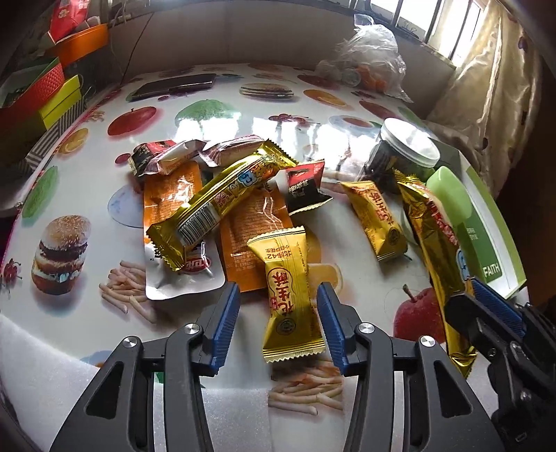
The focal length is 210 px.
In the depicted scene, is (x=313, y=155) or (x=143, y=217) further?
(x=313, y=155)

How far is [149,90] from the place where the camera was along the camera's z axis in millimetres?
280

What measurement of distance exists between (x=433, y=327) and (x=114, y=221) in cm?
28.8

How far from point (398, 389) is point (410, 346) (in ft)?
0.256

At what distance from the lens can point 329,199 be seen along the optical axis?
157 millimetres

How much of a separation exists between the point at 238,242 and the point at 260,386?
0.095m

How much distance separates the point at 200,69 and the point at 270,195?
0.445m

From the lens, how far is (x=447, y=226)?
85 mm

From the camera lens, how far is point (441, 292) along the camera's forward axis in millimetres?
85

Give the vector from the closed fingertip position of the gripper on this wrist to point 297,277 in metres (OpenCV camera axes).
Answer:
(0.013, -0.010, -0.011)

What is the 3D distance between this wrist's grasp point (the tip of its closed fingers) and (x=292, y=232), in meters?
0.038

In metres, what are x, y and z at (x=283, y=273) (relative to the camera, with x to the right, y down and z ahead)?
(0.004, 0.022, 0.120)

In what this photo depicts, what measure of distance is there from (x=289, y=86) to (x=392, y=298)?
38.2cm

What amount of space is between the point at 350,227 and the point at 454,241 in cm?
9.5

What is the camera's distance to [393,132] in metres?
0.164

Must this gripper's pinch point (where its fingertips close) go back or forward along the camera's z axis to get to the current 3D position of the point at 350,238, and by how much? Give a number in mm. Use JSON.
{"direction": "forward", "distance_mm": 36}

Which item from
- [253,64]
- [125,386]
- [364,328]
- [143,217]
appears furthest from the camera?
[253,64]

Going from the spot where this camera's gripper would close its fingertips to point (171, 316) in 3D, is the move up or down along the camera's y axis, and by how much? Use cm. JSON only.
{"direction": "down", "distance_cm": 1.9}

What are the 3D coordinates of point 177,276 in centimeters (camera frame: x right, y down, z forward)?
(-6.4, 2.7, 12.5)

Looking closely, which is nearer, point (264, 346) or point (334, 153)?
point (264, 346)

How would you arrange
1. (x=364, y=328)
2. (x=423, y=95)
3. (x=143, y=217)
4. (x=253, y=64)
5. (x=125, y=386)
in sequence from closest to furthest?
(x=125, y=386)
(x=364, y=328)
(x=143, y=217)
(x=253, y=64)
(x=423, y=95)

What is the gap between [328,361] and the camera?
11.6 cm

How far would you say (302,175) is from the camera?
0.174 meters

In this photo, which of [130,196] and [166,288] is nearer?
[166,288]

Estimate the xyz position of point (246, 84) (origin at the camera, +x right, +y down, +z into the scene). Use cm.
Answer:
(-5.4, -27.3, 32.0)

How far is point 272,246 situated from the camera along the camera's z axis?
0.130m

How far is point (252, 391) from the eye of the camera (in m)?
0.099
